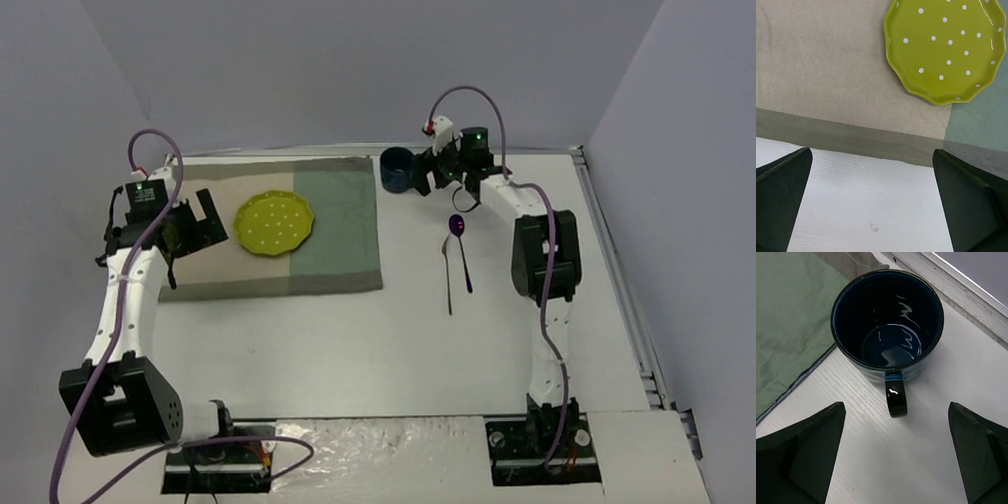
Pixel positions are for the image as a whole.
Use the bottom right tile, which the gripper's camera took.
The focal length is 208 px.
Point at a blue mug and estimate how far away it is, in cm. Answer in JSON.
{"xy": [886, 320], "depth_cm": 23.0}
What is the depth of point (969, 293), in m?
0.263
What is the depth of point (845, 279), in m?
0.262
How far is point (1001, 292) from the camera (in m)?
0.235
